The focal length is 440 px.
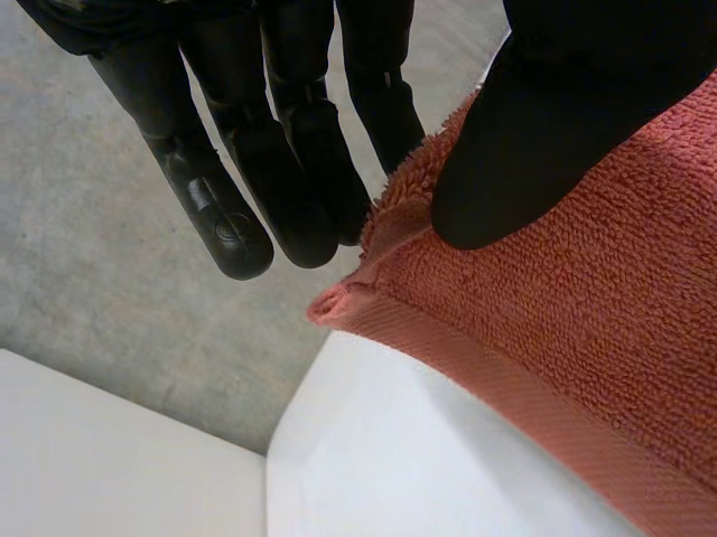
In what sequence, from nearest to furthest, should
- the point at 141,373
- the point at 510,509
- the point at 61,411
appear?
the point at 510,509
the point at 61,411
the point at 141,373

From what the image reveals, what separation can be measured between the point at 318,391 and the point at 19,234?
358 millimetres

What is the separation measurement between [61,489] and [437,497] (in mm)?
316

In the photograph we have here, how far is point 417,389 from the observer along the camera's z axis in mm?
286

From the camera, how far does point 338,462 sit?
337 mm

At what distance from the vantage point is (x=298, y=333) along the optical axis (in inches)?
21.39

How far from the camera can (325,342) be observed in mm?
550

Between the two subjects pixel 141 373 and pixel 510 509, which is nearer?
pixel 510 509

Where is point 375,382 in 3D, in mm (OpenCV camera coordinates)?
(13, 87, 349)

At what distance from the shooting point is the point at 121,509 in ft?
1.19

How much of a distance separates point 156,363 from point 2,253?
19.6cm

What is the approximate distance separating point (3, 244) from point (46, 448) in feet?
0.74

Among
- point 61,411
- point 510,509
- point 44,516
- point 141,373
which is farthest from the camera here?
point 141,373

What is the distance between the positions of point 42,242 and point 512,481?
0.51m

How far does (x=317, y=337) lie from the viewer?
548 mm

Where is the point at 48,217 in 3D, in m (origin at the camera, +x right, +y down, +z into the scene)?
(-0.331, -0.058, 0.464)

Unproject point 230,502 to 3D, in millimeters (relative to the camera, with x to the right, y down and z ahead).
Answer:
(-128, 229, 433)

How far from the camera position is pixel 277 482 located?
0.44m

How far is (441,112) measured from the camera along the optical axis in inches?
20.94

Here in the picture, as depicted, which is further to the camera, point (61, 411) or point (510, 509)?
point (61, 411)

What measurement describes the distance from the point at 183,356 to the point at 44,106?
0.30m

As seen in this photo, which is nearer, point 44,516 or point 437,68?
point 44,516

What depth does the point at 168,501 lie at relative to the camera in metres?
0.39
